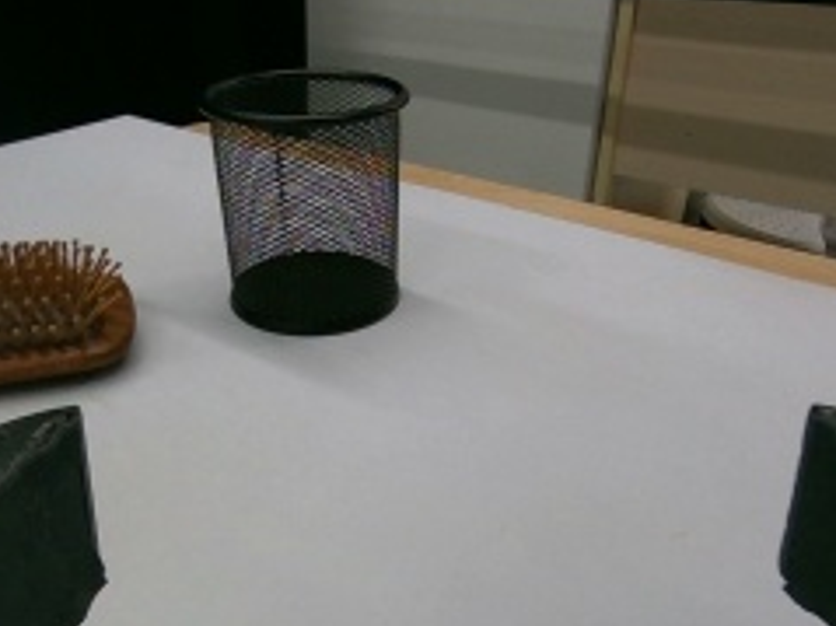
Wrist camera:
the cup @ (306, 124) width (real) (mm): 75
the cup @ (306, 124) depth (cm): 28.8
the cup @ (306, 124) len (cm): 12.5
